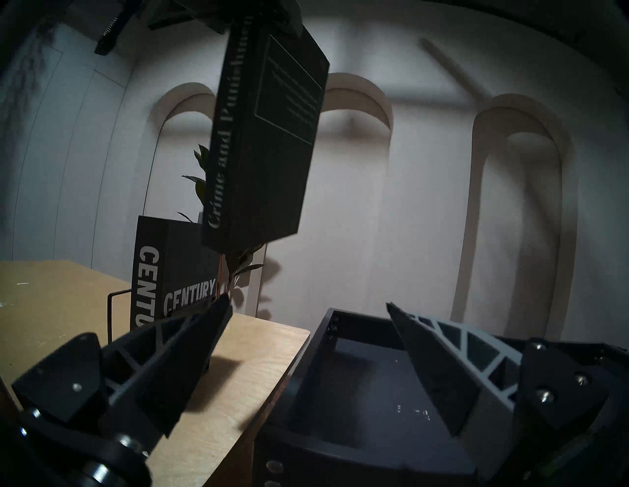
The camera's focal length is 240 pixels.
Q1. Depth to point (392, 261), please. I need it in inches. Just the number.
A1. 56

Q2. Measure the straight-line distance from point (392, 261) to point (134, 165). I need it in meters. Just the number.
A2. 2.25

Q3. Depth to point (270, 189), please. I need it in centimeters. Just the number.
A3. 28

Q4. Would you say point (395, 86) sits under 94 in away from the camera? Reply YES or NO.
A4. YES

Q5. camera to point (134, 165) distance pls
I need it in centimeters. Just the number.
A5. 190

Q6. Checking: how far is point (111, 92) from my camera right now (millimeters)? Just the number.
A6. 1821

